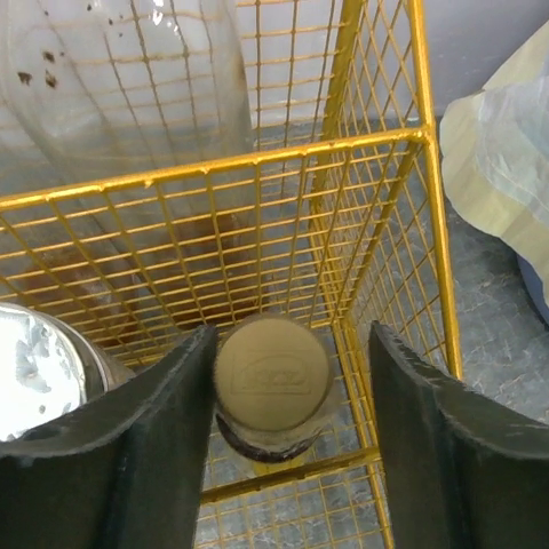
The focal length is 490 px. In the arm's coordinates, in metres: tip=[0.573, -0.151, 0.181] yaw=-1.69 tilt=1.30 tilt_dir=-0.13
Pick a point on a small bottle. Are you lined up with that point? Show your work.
Small bottle: at (273, 372)
Going straight down, the gripper lands at: (293, 339)
Offset right in the picture ≈ -0.005 m
Offset up in the picture ≈ -0.015 m
Picture right, in the arm's axes = (cos(yaw), sin(yaw)) = (cos(-1.69), sin(-1.69)) = (-0.119, -0.993)
Picture up, in the arm's axes = (-sin(yaw), cos(yaw)) = (0.993, -0.119)
Move = offset right * picture right + offset up * picture up = -0.005 * (-0.119, -0.993) + (-0.015) * (0.993, -0.119) = (-0.014, 0.007) m
Goal = tip + move = (0.573, -0.151) + (-0.014, 0.007) = (0.559, -0.144) m
Distance to move = sqrt((-0.014)^2 + 0.007^2) = 0.016 m
Lined up (within 0.02 m)? 0.016 < 0.02, so yes
